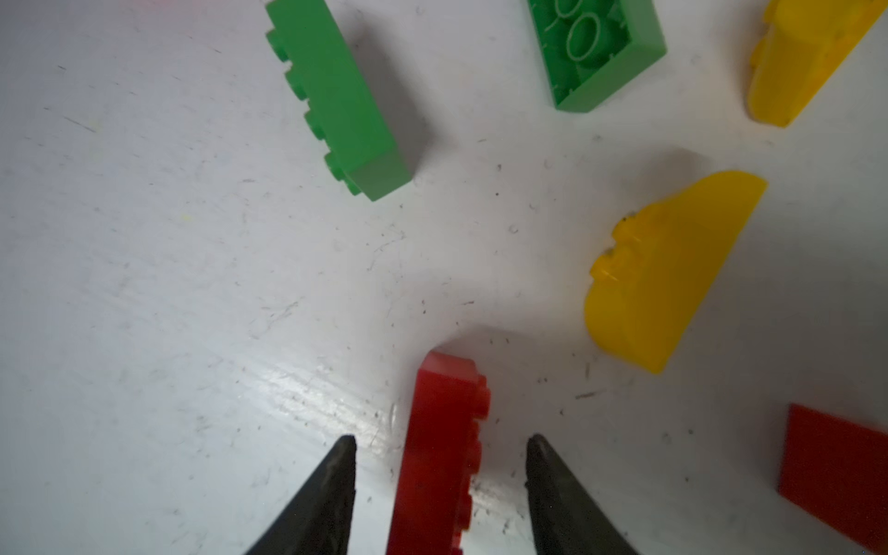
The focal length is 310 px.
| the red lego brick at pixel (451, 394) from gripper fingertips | 1.8 centimeters |
